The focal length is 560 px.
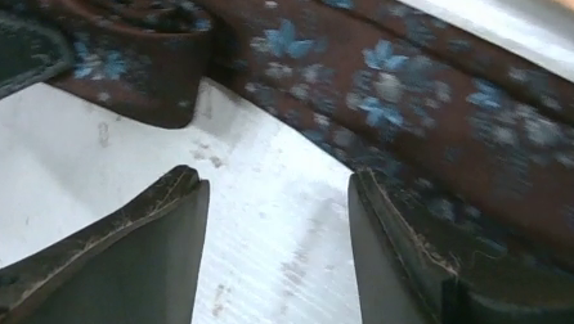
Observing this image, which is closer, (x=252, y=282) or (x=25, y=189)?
(x=252, y=282)

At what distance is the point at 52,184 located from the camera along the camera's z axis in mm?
274

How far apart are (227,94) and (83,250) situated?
13.2 centimetres

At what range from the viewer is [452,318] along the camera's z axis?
0.064 metres

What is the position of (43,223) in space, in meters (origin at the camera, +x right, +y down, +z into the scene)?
(-0.121, 0.030, 0.281)

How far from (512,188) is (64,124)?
0.202m

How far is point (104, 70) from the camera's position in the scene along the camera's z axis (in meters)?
0.179

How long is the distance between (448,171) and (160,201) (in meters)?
0.089

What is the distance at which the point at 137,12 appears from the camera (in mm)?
178

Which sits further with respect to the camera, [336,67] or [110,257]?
[336,67]

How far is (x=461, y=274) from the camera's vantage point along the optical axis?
0.078 metres

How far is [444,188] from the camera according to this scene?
16.8 cm

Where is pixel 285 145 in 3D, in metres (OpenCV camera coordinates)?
(-0.001, -0.006, 0.204)

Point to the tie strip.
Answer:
(466, 111)

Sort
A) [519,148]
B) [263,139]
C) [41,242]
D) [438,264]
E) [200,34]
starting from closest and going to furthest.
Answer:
[438,264] < [519,148] < [200,34] < [263,139] < [41,242]

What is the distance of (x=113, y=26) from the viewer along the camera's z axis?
0.170 meters

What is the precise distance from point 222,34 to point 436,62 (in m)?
0.074

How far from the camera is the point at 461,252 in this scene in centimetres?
8.8
